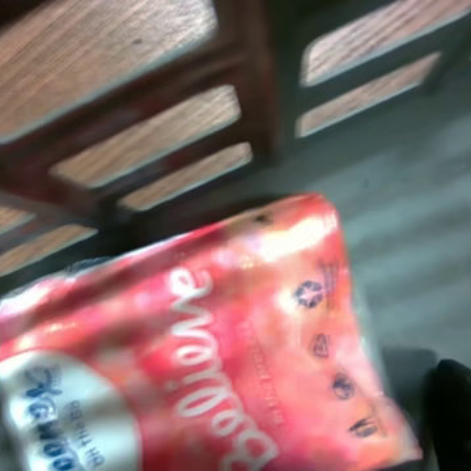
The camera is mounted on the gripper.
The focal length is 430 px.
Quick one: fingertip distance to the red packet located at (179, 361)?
21mm
